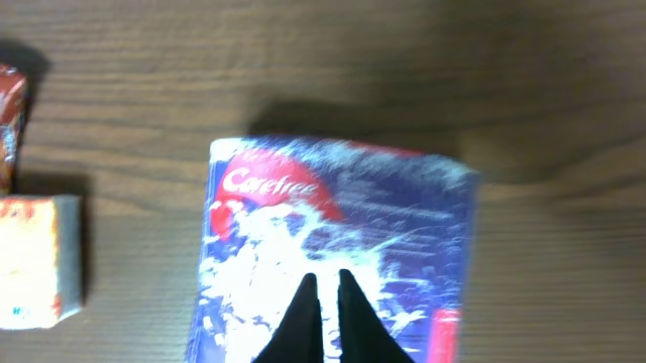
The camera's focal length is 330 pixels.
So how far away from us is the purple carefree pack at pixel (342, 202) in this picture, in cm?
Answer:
13.7 centimetres
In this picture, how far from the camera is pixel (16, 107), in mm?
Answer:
200 millimetres
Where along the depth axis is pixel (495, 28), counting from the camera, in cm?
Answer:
19.3 centimetres
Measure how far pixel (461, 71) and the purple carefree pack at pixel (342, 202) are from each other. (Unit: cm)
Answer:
12.0 centimetres
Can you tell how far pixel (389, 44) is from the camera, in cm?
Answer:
19.7 centimetres
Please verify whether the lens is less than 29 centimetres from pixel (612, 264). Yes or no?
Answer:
yes
